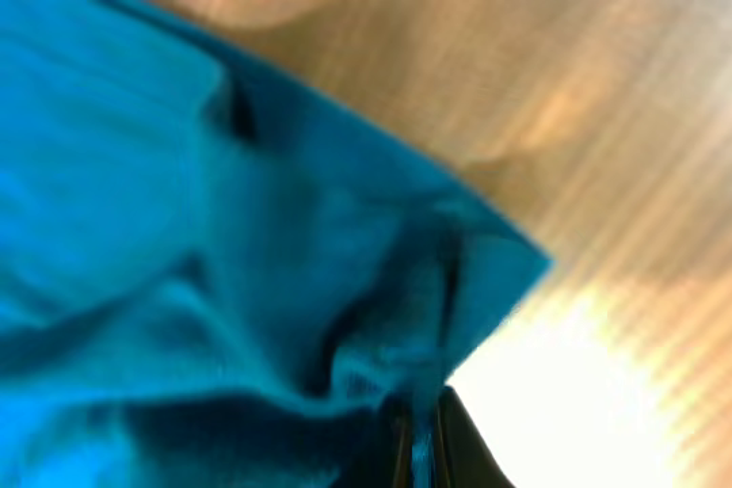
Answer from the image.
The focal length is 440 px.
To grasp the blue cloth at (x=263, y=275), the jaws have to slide left.
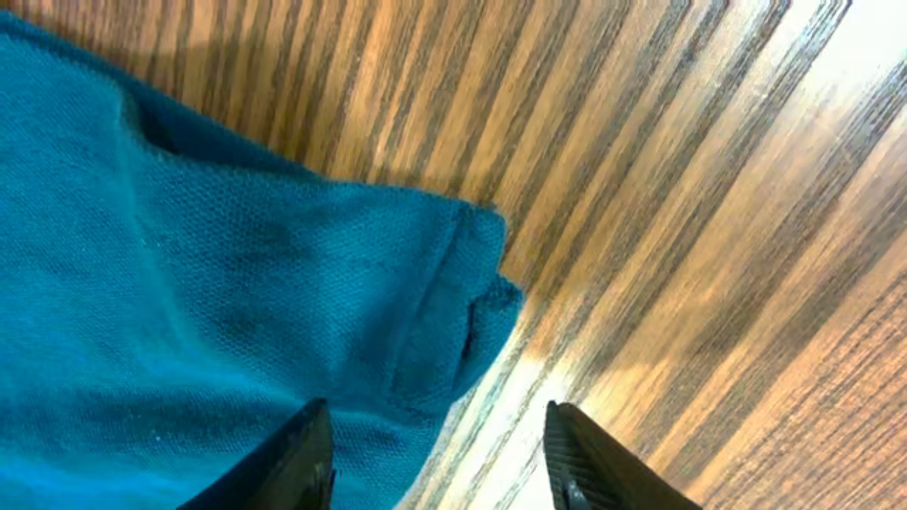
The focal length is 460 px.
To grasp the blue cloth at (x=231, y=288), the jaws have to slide left.
